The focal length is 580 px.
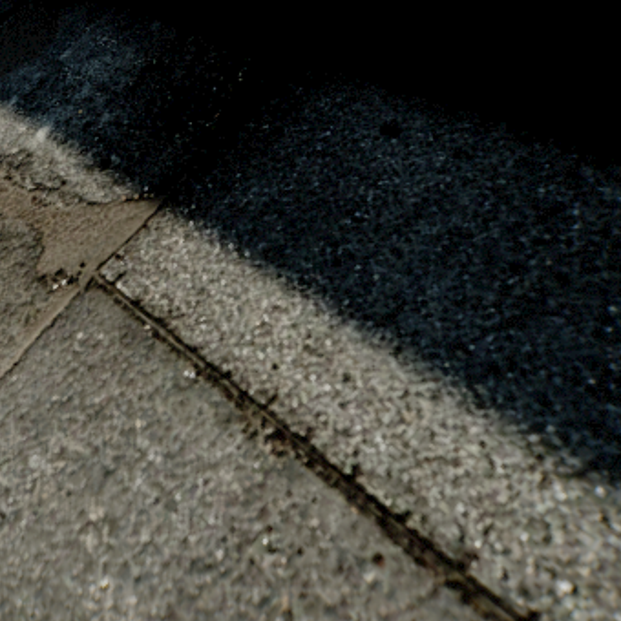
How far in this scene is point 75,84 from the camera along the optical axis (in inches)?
102

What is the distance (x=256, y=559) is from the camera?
56.2 inches

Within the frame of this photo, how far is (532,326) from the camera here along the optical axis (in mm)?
1552

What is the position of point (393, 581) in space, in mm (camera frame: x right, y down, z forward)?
(170, 587, 1349)

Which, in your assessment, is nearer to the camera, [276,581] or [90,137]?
[276,581]

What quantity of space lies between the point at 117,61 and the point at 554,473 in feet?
7.94

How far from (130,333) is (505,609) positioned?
1.23 meters

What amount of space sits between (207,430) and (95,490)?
357 mm

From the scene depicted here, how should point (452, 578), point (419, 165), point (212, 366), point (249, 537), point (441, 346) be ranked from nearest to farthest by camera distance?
point (452, 578)
point (249, 537)
point (441, 346)
point (212, 366)
point (419, 165)

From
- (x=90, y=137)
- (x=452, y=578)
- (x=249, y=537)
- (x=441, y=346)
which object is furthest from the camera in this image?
(x=90, y=137)

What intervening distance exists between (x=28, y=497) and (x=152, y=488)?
399 mm

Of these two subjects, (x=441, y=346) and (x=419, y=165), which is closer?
(x=441, y=346)

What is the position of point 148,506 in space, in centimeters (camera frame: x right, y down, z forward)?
(-44, 52, 155)

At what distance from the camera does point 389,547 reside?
4.54 feet

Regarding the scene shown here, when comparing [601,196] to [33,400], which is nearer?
[601,196]

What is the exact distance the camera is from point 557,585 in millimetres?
1288

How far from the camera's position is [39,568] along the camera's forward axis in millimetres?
1531

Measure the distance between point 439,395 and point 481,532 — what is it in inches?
12.5

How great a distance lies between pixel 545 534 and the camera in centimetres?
133

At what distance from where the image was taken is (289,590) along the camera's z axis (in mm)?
1382

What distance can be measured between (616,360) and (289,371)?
30.8 inches

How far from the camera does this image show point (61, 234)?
2.13 metres

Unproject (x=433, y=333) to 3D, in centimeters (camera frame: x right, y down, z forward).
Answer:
(31, 6, 160)
